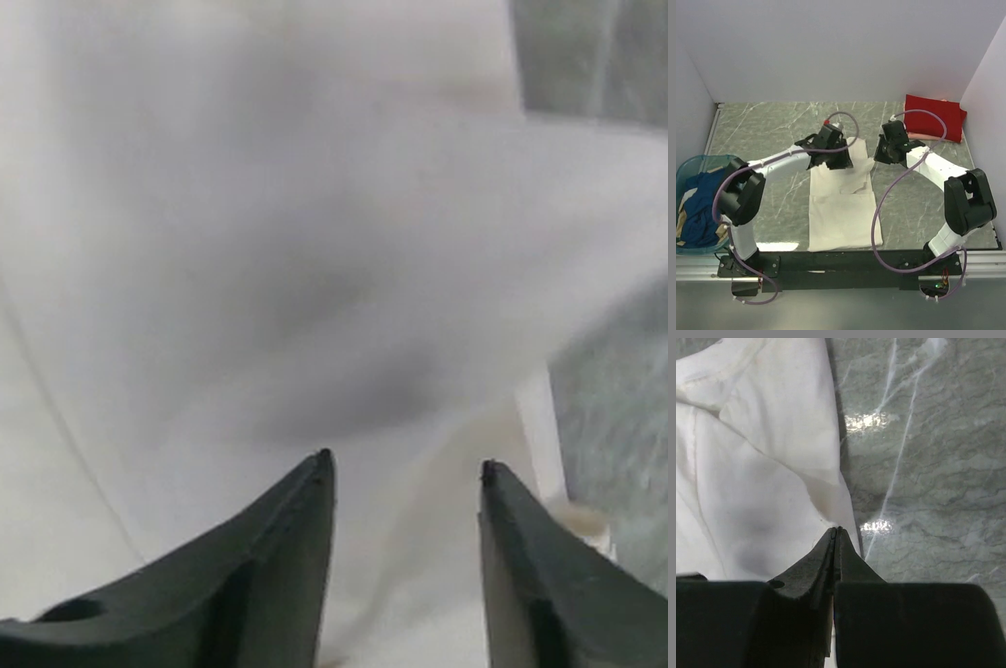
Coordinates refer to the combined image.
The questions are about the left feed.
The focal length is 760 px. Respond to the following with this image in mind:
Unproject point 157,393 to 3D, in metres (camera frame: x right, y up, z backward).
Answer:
(-0.044, -0.015, -0.199)

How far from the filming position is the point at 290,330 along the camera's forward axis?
8.30 inches

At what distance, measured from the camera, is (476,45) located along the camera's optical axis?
0.21 m

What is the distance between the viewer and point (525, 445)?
25.6cm

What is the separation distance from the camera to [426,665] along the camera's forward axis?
10.61 inches

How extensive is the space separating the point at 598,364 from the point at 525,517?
0.17 metres

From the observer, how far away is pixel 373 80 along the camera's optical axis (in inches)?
8.05

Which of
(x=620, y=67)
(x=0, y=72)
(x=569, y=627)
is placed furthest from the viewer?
(x=620, y=67)

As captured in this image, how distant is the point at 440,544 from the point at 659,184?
5.83 inches

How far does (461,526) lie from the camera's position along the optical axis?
26.0cm

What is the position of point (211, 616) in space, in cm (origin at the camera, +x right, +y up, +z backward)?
(-1.2, -2.8, -7.6)

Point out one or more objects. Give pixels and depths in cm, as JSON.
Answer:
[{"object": "cream-white t-shirt", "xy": [109, 206], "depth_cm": 18.2}]

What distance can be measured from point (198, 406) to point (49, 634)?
0.14 metres

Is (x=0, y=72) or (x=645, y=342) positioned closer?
(x=0, y=72)

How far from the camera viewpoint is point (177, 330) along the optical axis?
19.7 centimetres

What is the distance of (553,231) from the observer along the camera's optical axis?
0.25 metres

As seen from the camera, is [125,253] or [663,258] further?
[663,258]

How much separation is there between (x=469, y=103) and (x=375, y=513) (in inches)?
5.01
